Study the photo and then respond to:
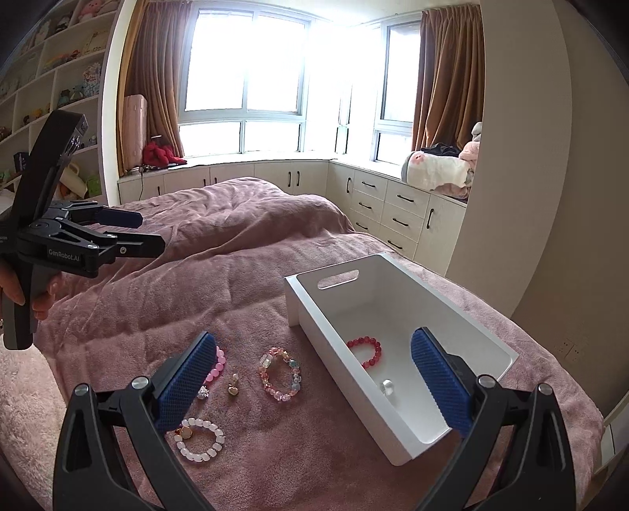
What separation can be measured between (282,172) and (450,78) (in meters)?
1.627

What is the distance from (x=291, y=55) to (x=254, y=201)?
226.3 cm

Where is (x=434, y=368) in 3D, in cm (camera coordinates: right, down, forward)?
(5.0, 4.5, 8.5)

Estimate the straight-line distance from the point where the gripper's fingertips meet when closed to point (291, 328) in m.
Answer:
0.281

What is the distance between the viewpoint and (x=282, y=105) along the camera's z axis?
218.8cm

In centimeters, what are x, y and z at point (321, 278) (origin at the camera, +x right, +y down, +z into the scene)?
(1.1, 2.8, 38.5)

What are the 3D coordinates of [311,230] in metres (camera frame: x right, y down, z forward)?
(-0.007, -0.087, 0.684)

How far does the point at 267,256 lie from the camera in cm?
53.6

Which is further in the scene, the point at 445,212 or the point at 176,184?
the point at 176,184

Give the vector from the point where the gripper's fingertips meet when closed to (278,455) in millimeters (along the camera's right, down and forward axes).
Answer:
(-41, 180, 74)

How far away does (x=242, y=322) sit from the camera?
1.266 ft

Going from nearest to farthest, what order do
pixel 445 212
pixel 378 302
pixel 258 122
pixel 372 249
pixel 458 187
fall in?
pixel 378 302 < pixel 372 249 < pixel 458 187 < pixel 445 212 < pixel 258 122

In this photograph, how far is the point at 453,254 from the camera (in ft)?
3.127

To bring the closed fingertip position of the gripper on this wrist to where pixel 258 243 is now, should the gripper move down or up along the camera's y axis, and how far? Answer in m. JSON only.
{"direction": "up", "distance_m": 0.082}

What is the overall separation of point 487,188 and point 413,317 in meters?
0.751

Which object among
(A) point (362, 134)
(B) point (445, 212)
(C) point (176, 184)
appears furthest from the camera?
(A) point (362, 134)

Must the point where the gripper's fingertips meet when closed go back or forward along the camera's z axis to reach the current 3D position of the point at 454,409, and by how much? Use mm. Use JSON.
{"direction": "back", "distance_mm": 65}

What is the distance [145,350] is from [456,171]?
59.03 inches

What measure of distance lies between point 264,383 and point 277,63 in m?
2.775

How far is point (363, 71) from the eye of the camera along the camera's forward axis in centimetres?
212.9

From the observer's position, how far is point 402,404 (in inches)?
10.43

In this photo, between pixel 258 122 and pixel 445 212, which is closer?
pixel 445 212

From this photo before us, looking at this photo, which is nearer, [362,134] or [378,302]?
[378,302]

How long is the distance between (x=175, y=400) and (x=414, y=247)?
1645 millimetres

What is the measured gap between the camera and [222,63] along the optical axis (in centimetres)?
162.0

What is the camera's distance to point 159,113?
1.410 meters

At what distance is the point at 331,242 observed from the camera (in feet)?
2.036
